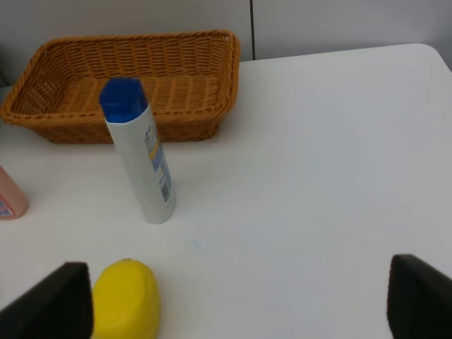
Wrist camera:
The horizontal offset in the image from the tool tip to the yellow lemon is 8 cm left.
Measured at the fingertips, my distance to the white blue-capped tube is 29 cm.
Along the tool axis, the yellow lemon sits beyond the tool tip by 19 cm.
